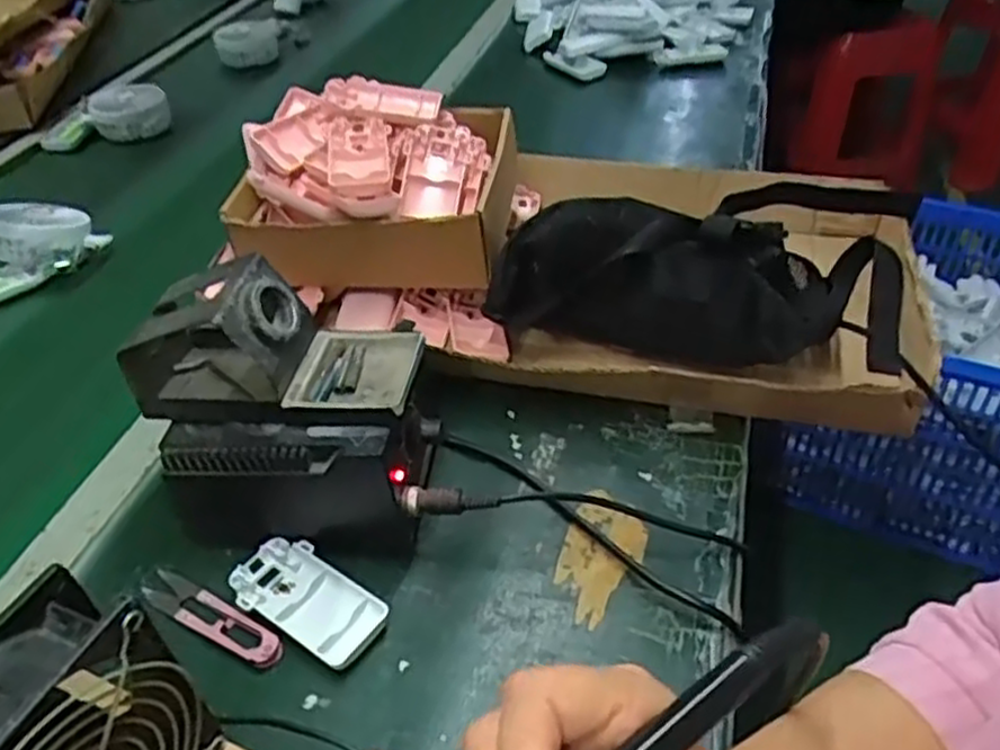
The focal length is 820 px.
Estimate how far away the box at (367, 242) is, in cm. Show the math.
Edge pixels: (219, 209), (511, 198)
Physical size ~ 24.3 cm
Size in the image = sqrt((511 - 219)**2 + (209 - 198)**2) = 292 px
Distance from the camera = focal length * physical size / size in the image = 820 * 24.3 / 292 = 68.2 cm
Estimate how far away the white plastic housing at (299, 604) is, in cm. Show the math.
Edge pixels: (251, 556), (367, 648)
Physical size ~ 8.7 cm
Size in the image = sqrt((367 - 251)**2 + (648 - 556)**2) = 148 px
Distance from the camera = focal length * physical size / size in the image = 820 * 8.7 / 148 = 48.2 cm
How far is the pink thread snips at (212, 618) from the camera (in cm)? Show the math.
Edge pixels: (145, 578), (281, 657)
Physical size ~ 9.2 cm
Size in the image = sqrt((281 - 145)**2 + (657 - 578)**2) = 157 px
Distance from the camera = focal length * physical size / size in the image = 820 * 9.2 / 157 = 48.1 cm
